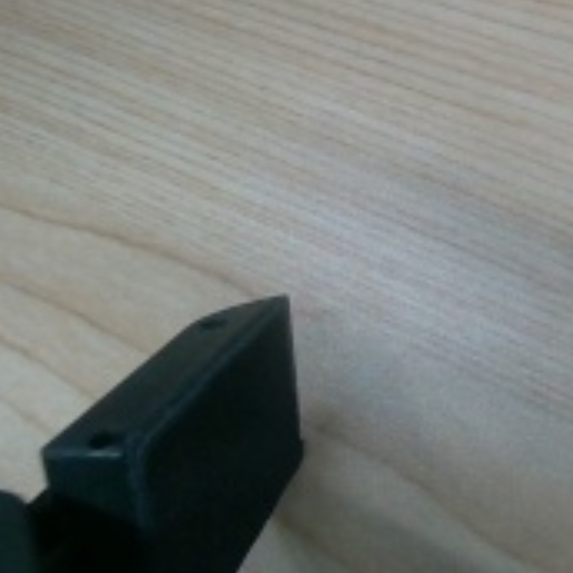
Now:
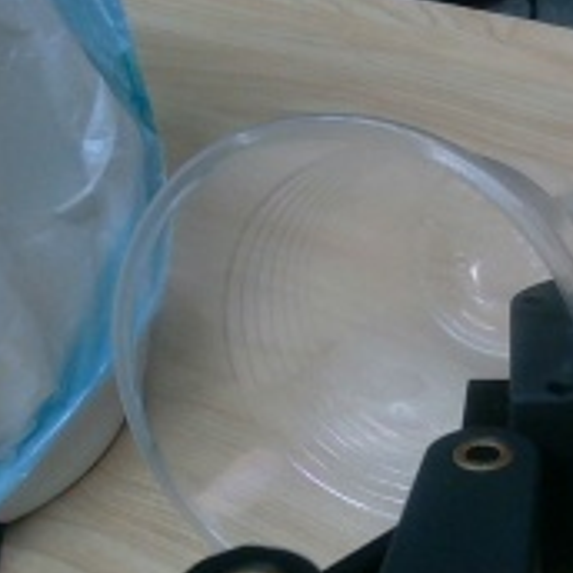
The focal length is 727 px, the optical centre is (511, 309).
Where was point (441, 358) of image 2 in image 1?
out of view
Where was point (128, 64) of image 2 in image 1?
out of view
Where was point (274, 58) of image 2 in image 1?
out of view
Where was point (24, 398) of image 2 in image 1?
out of view
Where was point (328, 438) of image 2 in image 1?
out of view
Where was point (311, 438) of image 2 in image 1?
out of view
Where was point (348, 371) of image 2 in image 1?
out of view
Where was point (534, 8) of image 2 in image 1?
out of view
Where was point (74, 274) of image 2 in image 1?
out of view
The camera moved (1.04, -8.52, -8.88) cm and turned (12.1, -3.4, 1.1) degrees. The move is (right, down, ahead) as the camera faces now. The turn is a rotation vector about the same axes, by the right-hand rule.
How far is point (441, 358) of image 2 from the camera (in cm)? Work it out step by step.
Same point in image 1: out of view, so can't triangulate
Depth ~ 16.4 cm
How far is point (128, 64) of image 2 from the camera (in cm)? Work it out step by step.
Same point in image 1: out of view, so can't triangulate
Depth ~ 23.4 cm
